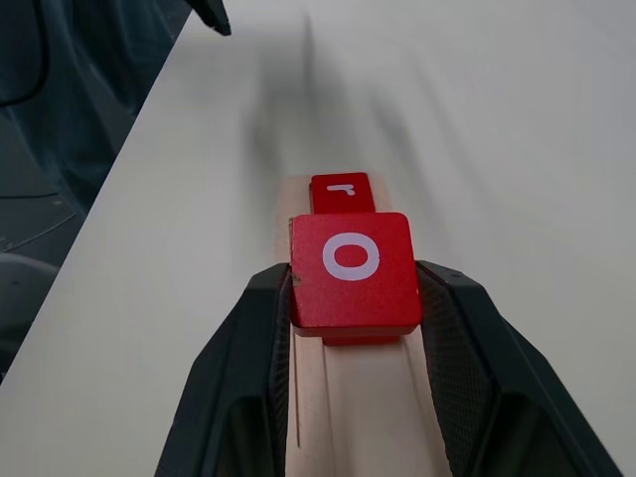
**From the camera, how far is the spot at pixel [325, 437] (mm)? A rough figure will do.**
I'd estimate 135 millimeters.

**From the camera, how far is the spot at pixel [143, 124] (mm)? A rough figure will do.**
I'd estimate 281 millimeters.

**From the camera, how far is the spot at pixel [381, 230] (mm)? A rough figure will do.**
I'd estimate 103 millimeters.

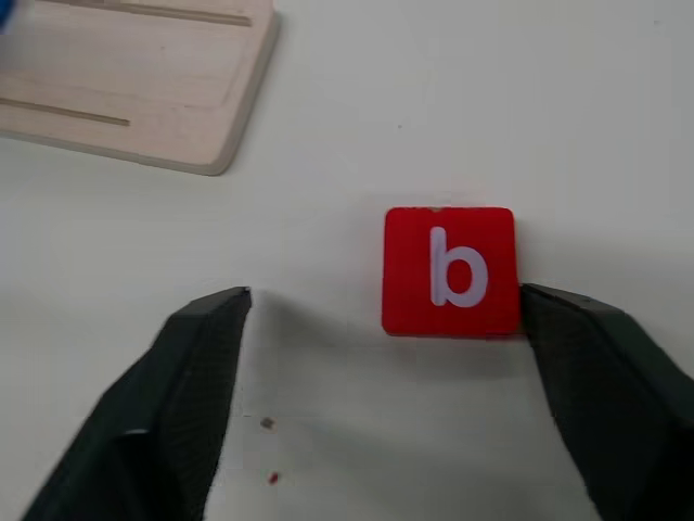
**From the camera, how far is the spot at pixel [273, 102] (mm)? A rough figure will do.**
I'd estimate 134 millimeters.

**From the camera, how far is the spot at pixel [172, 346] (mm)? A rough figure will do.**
I'd estimate 69 millimeters.

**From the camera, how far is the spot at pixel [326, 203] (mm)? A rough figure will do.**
I'd estimate 122 millimeters.

